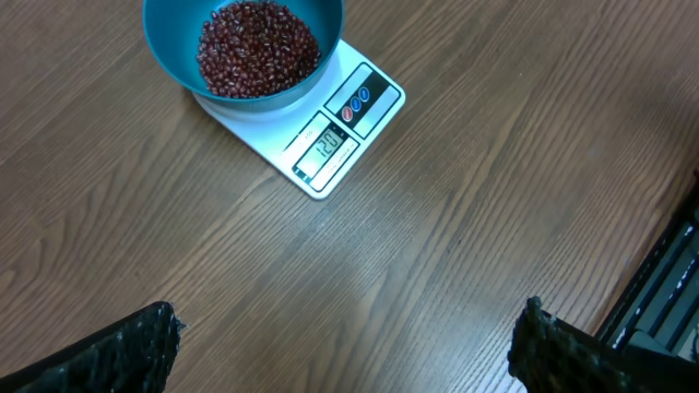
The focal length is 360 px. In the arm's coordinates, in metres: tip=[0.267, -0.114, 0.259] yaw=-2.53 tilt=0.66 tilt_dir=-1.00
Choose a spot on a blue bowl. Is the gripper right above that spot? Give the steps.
Blue bowl: pixel (173, 16)
Where the gripper would land: (339, 284)
Gap right in the picture ≈ -0.153 m
Gap up in the picture ≈ 0.233 m
Picture right, in the arm's axes = (cos(yaw), sin(yaw)) = (cos(-2.53), sin(-2.53)) = (-0.819, -0.574)
Picture up, in the arm's axes = (-sin(yaw), cos(yaw)) = (0.574, -0.819)
Move = gap right * picture right + gap up * picture up = -0.153 * (-0.819, -0.574) + 0.233 * (0.574, -0.819) = (0.259, -0.103) m
Target = tip + move = (0.267, -0.114) + (0.259, -0.103) = (0.526, -0.217) m
Distance to move = sqrt(0.259^2 + (-0.103)^2) = 0.279 m
Lined up (within 0.02 m)? 0.279 >= 0.02, so no
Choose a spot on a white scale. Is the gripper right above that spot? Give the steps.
White scale: pixel (314, 135)
Where the gripper would land: (339, 284)
Gap right in the picture ≈ -0.029 m
Gap up in the picture ≈ 0.149 m
Picture right, in the arm's axes = (cos(yaw), sin(yaw)) = (cos(-2.53), sin(-2.53)) = (-0.819, -0.574)
Picture up, in the arm's axes = (-sin(yaw), cos(yaw)) = (0.574, -0.819)
Move = gap right * picture right + gap up * picture up = -0.029 * (-0.819, -0.574) + 0.149 * (0.574, -0.819) = (0.109, -0.105) m
Target = tip + move = (0.267, -0.114) + (0.109, -0.105) = (0.376, -0.219) m
Distance to move = sqrt(0.109^2 + (-0.105)^2) = 0.151 m
Lined up (within 0.02 m)? 0.151 >= 0.02, so no
